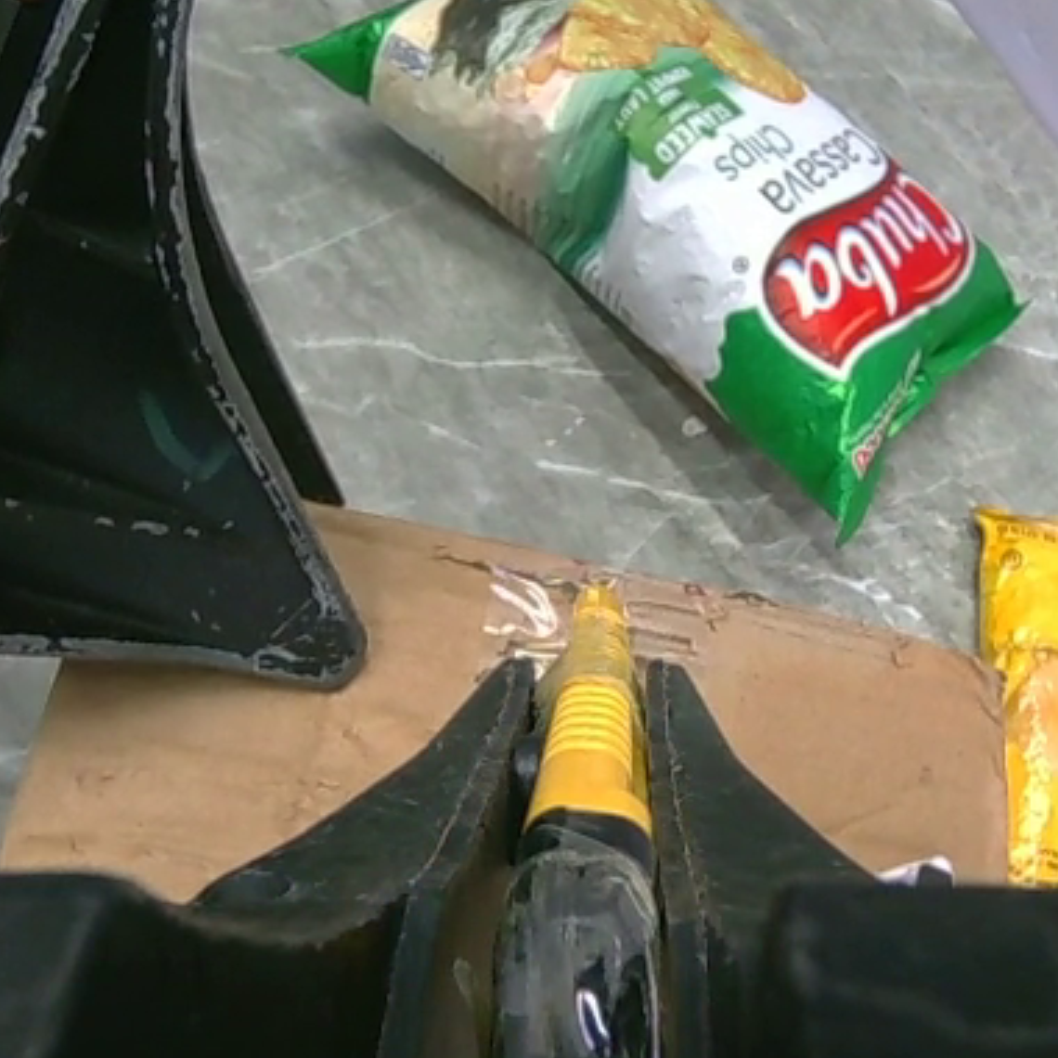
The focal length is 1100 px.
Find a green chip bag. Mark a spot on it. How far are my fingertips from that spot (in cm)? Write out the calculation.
Where the fingertips would meet: pixel (588, 689), depth ≈ 14.9 cm
Green chip bag: pixel (572, 79), depth ≈ 38.0 cm
Ahead = object depth - fingertip depth = 38.0 - 14.9 = 23.1 cm
Right of the fingertips ≈ -1.4 cm
Down from the fingertips ≈ -18.3 cm
Total distance = √(ahead² + right² + down²) = √(23.1² + (-1.4)² + (-18.3)²) = 29.5 cm
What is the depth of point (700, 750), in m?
0.110
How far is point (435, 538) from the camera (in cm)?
21.2
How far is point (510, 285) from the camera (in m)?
0.452
